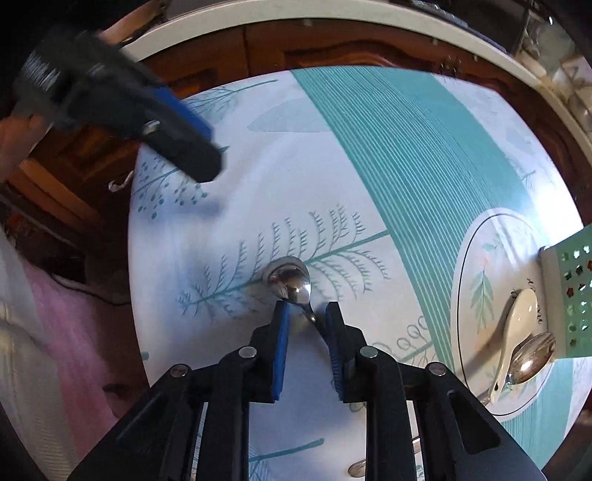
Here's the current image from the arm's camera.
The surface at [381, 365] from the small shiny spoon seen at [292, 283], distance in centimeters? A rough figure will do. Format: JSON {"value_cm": 6}
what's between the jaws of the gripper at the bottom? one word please spoon
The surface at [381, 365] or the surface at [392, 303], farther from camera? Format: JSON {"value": "surface at [392, 303]"}
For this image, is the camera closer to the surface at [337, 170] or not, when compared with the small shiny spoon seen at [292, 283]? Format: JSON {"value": false}
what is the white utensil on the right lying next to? a shiny metal spoon
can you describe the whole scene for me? a black gripper with blue pads reaches over a table covered with a white and teal leaf-patterned cloth, where there are some metal utensils and a white one. a green container with holes sits at the right edge, and another dark gripper shows at the upper left. wooden cabinets with a pale countertop curve around the background.
